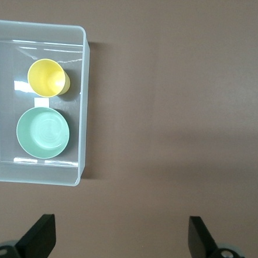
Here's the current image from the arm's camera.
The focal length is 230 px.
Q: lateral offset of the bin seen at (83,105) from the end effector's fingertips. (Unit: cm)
10.4 cm to the left
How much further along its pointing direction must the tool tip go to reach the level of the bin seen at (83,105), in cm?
32.7 cm
